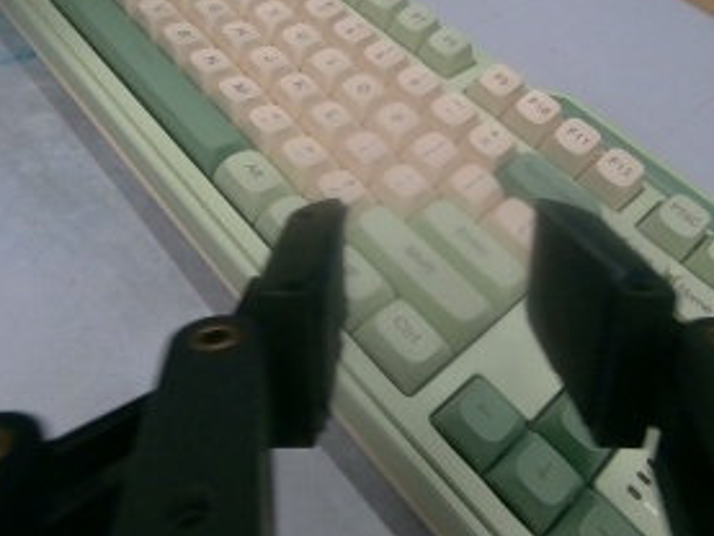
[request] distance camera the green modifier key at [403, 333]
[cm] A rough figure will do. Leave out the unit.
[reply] 15
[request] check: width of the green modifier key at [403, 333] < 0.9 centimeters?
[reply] No
